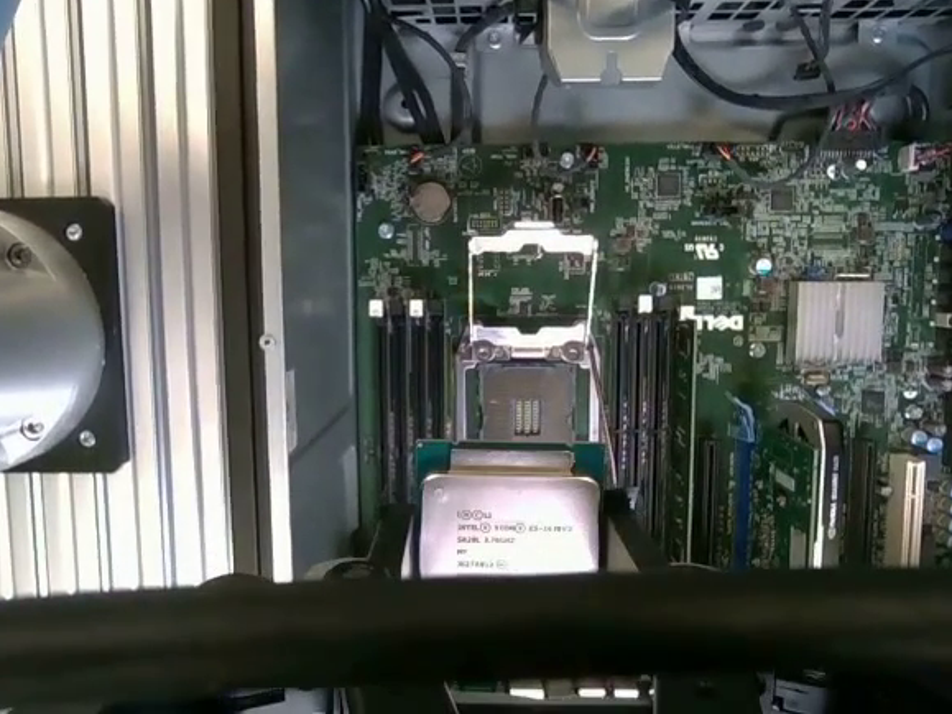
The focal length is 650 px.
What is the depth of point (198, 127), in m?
0.365
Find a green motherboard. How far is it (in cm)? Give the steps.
Pixel: (758, 311)
Edge pixels: (357, 355), (939, 355)
Apparent span = 939 - 357 = 582 px
Physical span ≈ 30.5 cm
Distance from the camera = focal length × physical span / apparent span = 650 × 30.5 / 582 = 34.1 cm
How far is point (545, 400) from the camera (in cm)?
34.4
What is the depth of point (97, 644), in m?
0.082
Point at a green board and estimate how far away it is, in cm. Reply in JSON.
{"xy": [717, 245], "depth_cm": 33.7}
